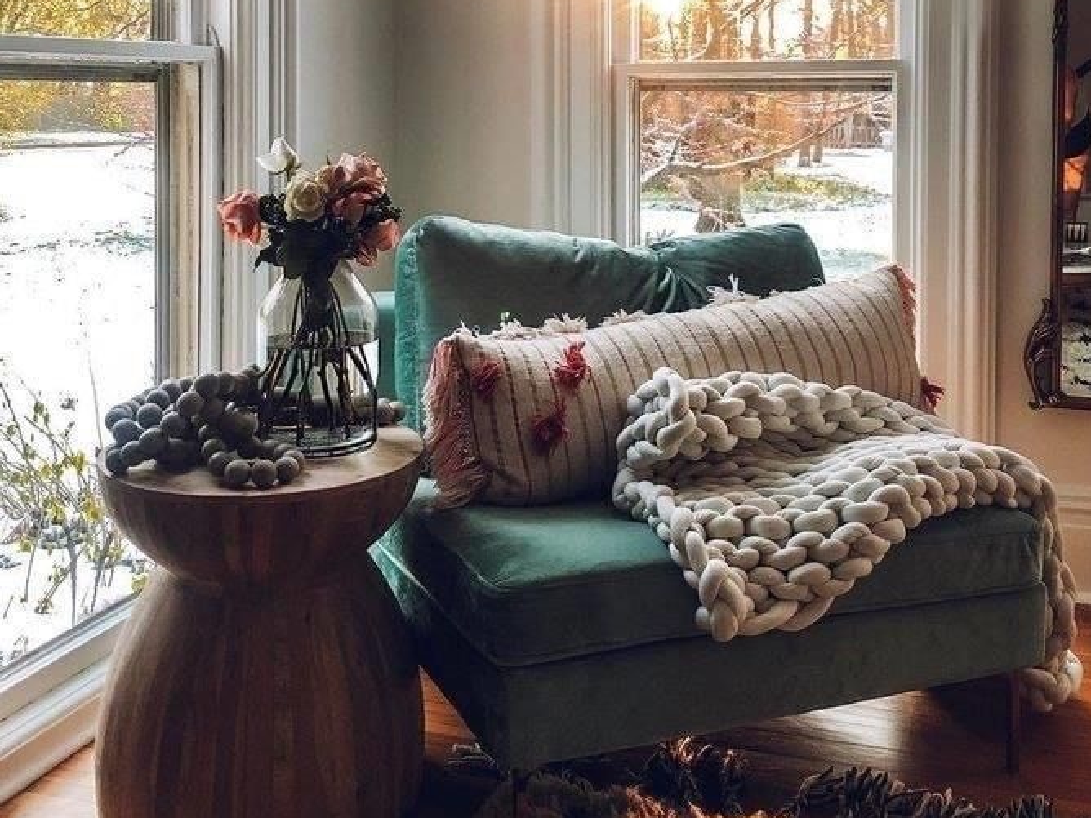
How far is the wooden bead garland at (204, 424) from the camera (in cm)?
190.5
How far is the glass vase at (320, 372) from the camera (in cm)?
203.7
